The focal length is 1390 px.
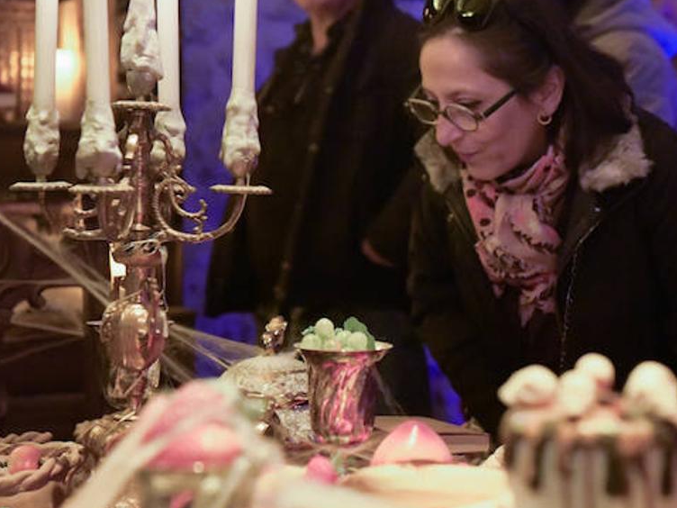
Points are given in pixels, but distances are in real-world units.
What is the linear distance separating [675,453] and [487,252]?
157cm

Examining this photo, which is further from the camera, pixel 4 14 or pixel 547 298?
pixel 4 14

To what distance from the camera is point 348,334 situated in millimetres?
1498

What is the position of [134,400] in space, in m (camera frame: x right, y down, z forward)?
(-0.19, 0.13, 1.28)

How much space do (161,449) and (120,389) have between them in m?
0.59

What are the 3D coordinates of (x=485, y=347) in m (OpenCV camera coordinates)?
(0.25, 0.16, 2.33)

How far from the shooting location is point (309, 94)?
3.43 m

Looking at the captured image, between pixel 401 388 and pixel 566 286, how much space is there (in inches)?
42.2

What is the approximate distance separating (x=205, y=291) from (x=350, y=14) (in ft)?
3.03

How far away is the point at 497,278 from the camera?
7.34ft

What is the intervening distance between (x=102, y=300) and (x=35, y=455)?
1.16 metres

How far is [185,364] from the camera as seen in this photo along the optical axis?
2873mm

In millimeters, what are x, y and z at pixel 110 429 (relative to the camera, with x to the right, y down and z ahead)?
(-204, 157, 1251)

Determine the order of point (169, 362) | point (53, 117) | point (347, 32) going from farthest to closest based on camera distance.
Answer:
1. point (347, 32)
2. point (169, 362)
3. point (53, 117)

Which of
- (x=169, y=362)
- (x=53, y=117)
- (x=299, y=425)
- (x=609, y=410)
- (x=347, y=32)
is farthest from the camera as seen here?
(x=347, y=32)

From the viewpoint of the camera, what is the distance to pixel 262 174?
3503 mm

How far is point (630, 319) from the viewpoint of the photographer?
2123 millimetres

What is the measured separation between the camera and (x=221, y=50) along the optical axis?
13.2 feet

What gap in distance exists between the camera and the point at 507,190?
2151 mm

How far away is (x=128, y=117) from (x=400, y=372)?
1.97m

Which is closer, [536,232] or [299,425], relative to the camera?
[299,425]

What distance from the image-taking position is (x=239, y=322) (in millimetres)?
4177

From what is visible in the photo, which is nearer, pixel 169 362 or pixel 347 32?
pixel 169 362
